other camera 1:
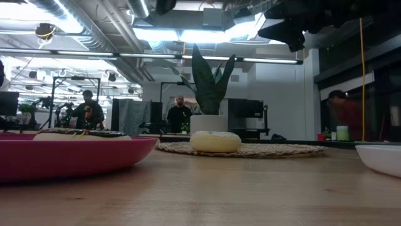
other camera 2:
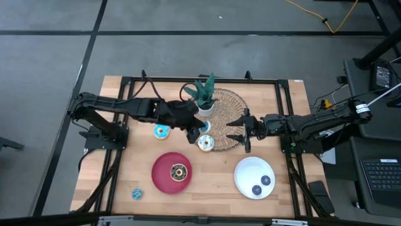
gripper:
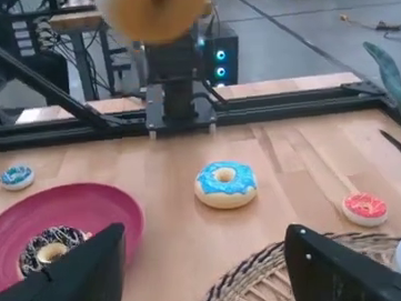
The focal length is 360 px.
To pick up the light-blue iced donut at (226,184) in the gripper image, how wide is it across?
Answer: I'd put it at 3.2 inches.
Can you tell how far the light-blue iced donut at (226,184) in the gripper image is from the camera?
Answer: Maybe 18.5 inches.
